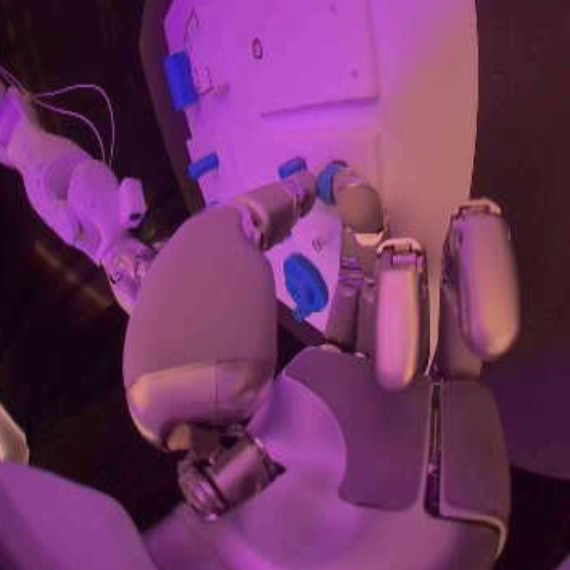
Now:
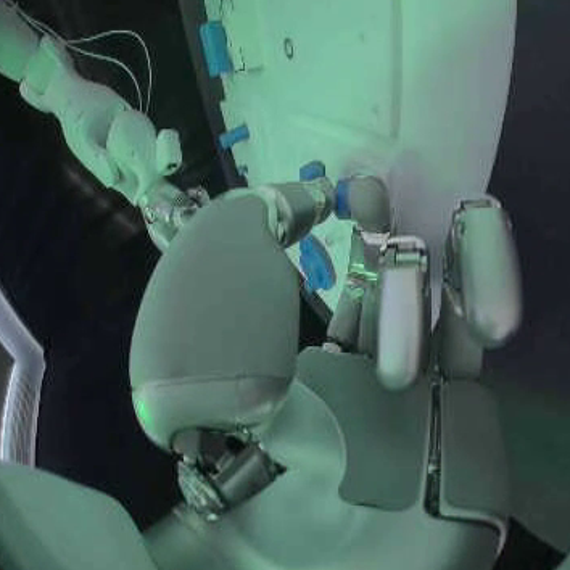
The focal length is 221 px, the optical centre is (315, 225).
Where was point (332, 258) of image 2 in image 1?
[322, 271]
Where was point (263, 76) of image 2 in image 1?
[230, 91]
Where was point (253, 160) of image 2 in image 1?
[223, 186]
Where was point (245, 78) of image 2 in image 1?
[211, 101]
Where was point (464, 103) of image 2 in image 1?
[439, 40]
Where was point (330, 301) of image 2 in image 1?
[324, 323]
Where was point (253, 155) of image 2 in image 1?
[223, 182]
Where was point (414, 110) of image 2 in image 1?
[392, 63]
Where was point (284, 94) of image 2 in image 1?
[254, 100]
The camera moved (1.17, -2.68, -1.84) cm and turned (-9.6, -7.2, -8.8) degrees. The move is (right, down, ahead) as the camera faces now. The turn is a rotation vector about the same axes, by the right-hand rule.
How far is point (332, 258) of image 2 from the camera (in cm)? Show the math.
Match in image 1: (322, 271)
Lens distortion: too large to triangulate
Depth: about 22.9 cm
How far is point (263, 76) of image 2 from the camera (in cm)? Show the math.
Match in image 1: (230, 91)
Lens distortion: too large to triangulate
Depth: about 19.5 cm
